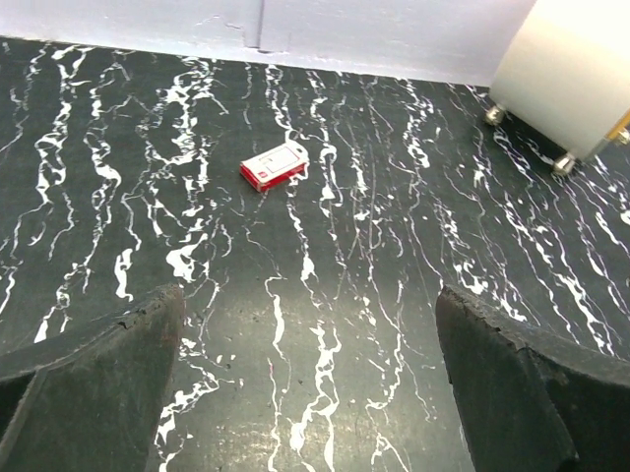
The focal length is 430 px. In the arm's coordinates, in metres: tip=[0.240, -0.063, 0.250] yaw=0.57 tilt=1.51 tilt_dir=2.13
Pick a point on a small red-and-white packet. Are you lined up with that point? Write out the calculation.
Small red-and-white packet: pixel (270, 167)
Spot straight below the gripper: (249, 436)
Offset right in the picture ≈ -0.003 m
Offset up in the picture ≈ 0.284 m
Picture right, in the arm's axes = (cos(yaw), sin(yaw)) = (cos(0.57), sin(0.57)) = (0.842, 0.540)
Picture up, in the arm's axes = (-sin(yaw), cos(yaw)) = (-0.540, 0.842)
Move = offset right × picture right + offset up × picture up = -0.003 × (0.842, 0.540) + 0.284 × (-0.540, 0.842) = (-0.156, 0.238) m
Target = tip + move = (0.240, -0.063) + (-0.156, 0.238) = (0.084, 0.175) m
Distance to move = √((-0.156)² + 0.238²) = 0.285 m
Lined up (within 0.02 m)? 0.285 ≥ 0.02, so no
